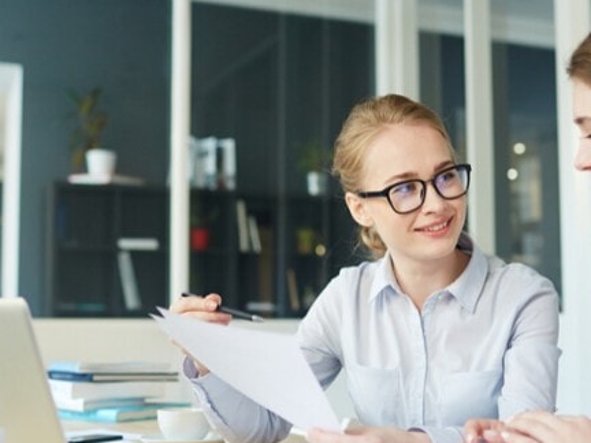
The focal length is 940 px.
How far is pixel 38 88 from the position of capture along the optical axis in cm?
434

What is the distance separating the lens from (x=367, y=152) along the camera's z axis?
1767 millimetres

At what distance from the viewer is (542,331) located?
161cm

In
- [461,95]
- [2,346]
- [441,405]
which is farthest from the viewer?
[461,95]

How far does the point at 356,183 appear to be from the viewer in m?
1.81

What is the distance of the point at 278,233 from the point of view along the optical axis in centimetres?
445

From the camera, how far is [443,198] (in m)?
1.67

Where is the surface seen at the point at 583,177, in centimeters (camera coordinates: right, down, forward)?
(102, -16, 329)

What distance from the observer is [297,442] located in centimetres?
178

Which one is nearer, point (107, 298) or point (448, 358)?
point (448, 358)

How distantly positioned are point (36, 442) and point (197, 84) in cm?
342

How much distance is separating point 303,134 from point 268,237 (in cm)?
52

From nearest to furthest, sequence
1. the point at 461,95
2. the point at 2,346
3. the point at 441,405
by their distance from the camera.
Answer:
the point at 2,346 < the point at 441,405 < the point at 461,95

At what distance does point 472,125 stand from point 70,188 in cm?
181

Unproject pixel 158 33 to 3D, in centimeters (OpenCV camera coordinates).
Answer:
(-64, -87, 446)

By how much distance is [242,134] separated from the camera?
443 cm

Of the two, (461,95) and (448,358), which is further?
(461,95)

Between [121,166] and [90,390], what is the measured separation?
236cm

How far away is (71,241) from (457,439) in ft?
10.7

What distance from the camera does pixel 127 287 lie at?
426cm

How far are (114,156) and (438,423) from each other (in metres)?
3.00

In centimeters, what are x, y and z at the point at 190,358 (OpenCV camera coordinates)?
(-17, 23, 158)
